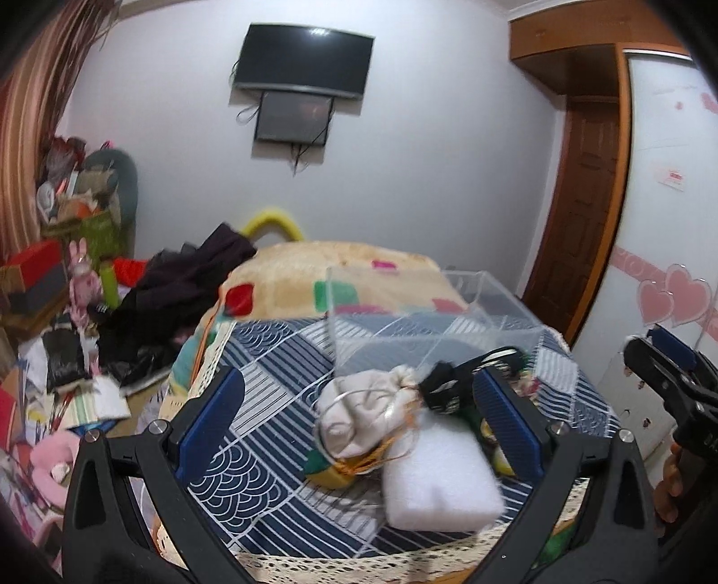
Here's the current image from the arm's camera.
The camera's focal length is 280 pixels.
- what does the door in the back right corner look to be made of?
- It looks like it's made of brown wood.
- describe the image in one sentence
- A gripper's view of a cluttered room, with a clear plastic bin, a white foam block and a pale cloth bag on a blue and white patterned cloth, and two dark screens on the wall behind.
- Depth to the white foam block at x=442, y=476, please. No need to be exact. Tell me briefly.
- Its depth is about 0.14 m.
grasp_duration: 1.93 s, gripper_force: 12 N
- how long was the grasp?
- 1.93 s
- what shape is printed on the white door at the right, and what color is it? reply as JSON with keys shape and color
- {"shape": "heart", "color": "pink"}
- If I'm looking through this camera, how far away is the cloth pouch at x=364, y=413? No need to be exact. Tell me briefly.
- It's 0.17 m away.
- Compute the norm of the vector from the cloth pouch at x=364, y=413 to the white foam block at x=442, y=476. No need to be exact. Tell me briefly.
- 0.07 m
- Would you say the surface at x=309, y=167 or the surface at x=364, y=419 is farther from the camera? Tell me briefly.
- The farther one is the surface at x=309, y=167.
